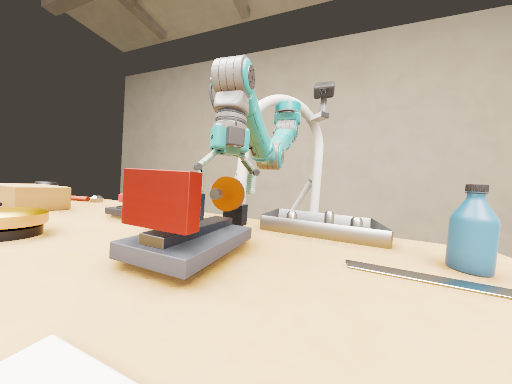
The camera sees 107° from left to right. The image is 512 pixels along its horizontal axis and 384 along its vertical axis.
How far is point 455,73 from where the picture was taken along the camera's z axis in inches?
109.58

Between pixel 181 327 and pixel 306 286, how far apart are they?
0.179 metres

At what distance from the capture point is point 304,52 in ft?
11.532

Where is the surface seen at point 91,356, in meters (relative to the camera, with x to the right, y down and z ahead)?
(-0.126, 0.126, 0.146)

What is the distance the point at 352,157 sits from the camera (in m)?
3.254

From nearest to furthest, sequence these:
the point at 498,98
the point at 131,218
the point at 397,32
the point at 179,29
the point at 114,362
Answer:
the point at 114,362, the point at 131,218, the point at 498,98, the point at 397,32, the point at 179,29

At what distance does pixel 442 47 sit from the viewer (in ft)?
9.292

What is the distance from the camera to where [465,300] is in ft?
0.918

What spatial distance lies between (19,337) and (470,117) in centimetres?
432.1

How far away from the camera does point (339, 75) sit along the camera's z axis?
3.315 m

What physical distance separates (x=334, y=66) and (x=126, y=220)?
4.090 metres

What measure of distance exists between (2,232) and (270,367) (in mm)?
564

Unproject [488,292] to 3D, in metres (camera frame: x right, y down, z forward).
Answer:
(0.364, 0.157, 0.300)

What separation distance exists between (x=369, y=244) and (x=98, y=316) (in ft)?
1.907

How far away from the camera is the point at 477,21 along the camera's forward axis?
8.850 ft

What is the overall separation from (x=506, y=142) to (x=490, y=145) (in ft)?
0.533

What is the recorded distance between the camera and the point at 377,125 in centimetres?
312.5

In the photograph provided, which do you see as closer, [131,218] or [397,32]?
[131,218]

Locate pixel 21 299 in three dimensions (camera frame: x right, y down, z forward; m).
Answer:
(-0.264, 0.121, 0.215)

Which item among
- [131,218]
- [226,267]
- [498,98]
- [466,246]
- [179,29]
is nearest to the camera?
[131,218]

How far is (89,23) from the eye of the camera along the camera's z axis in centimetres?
414.3

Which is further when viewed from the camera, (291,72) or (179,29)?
(179,29)
